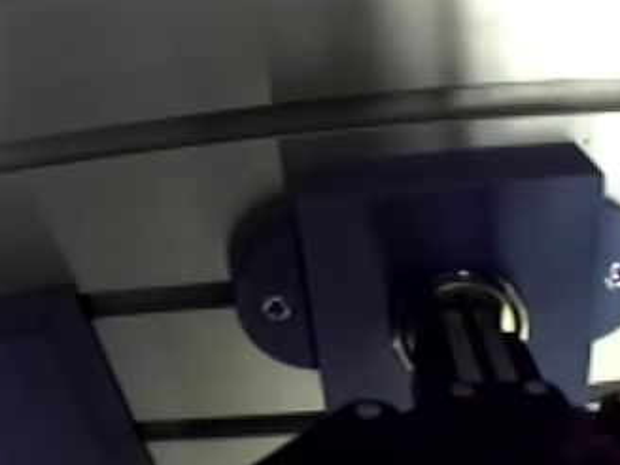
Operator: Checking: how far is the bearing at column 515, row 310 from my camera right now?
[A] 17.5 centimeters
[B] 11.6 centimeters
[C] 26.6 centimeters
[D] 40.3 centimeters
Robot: [A] 17.5 centimeters
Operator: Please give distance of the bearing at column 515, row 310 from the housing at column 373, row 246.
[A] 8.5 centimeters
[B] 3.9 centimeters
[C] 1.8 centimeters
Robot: [B] 3.9 centimeters
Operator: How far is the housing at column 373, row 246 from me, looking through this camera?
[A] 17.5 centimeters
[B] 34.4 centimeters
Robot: [A] 17.5 centimeters
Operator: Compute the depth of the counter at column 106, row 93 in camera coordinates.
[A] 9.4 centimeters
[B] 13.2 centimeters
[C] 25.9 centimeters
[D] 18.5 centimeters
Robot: [D] 18.5 centimeters
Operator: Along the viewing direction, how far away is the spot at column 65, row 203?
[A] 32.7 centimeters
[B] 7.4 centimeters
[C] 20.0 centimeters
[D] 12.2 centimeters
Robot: [C] 20.0 centimeters
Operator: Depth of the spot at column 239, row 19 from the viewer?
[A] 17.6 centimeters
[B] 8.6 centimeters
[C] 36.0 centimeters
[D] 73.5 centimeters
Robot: [A] 17.6 centimeters
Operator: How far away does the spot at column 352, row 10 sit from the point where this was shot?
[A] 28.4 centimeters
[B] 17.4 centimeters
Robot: [B] 17.4 centimeters
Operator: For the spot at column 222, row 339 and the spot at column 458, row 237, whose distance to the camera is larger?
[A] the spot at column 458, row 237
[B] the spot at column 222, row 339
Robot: [B] the spot at column 222, row 339
